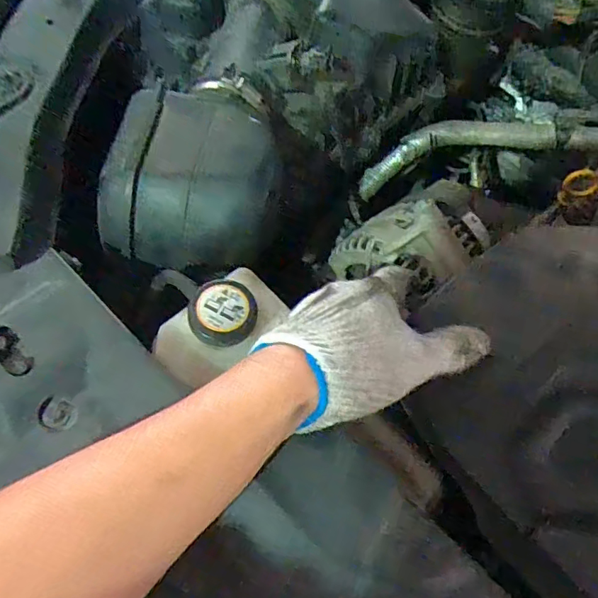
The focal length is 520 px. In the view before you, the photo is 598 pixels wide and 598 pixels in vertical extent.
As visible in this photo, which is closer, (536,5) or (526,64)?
(536,5)

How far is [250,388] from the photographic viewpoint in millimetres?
280

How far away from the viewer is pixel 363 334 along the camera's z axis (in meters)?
0.305

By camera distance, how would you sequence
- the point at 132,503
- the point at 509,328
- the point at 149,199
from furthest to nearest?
the point at 149,199, the point at 509,328, the point at 132,503

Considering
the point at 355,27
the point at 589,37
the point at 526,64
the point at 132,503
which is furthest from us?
the point at 526,64

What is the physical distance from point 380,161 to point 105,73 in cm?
31.2

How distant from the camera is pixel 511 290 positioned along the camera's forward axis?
0.380m

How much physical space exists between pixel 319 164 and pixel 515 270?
230mm

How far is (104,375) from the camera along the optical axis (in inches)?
14.03

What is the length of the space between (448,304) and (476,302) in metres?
0.020

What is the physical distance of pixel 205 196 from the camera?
427 mm

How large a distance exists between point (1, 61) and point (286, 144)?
24.6cm

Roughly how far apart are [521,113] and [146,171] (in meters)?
0.736

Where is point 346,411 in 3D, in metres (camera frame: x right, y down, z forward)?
(0.027, 0.064, 0.298)

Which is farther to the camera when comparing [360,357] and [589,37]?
[589,37]

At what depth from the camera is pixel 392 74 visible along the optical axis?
0.553 metres

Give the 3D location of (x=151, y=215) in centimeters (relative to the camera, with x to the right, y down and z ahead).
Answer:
(-11.6, -6.6, 41.1)

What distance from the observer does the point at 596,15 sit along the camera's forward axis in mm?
639

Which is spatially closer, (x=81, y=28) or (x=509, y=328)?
(x=509, y=328)

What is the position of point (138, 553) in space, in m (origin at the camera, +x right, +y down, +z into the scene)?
(-0.080, 0.126, 0.258)

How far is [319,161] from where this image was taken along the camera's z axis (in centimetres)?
52.8

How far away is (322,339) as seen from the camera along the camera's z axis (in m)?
0.299

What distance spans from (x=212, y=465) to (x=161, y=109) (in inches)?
11.23
